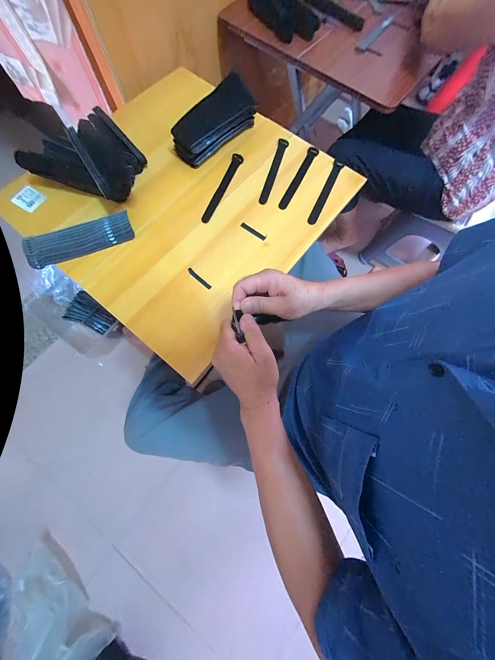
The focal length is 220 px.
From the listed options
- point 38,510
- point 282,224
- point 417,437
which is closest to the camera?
point 417,437

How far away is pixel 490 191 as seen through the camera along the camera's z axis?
565 millimetres

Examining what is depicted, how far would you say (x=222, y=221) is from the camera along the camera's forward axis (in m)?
0.458

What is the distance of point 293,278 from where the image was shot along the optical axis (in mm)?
293

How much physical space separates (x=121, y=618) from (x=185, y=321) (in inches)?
39.17

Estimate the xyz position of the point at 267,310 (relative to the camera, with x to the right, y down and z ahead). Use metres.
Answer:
(0.027, -0.026, 0.294)

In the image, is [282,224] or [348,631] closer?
[348,631]

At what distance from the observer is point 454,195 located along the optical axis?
0.586 m

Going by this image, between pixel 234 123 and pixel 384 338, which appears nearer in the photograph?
pixel 384 338

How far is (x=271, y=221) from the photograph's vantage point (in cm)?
46.7

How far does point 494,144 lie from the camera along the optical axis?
507 millimetres

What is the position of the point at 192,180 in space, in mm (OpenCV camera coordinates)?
(-125, -341, 492)

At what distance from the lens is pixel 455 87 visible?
0.931 metres

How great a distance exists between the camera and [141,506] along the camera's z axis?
0.859 m

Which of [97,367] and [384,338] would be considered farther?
[97,367]

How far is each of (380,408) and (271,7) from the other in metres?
1.057

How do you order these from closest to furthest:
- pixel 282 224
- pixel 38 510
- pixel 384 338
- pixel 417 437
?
pixel 417 437, pixel 384 338, pixel 282 224, pixel 38 510

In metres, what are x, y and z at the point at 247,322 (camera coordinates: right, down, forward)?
(0.000, -0.010, 0.280)

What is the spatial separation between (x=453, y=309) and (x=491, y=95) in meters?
0.668

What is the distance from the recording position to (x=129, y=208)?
0.454 m

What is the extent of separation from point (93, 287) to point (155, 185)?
267 millimetres

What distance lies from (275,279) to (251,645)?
3.750 ft

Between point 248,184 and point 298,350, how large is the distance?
391 mm
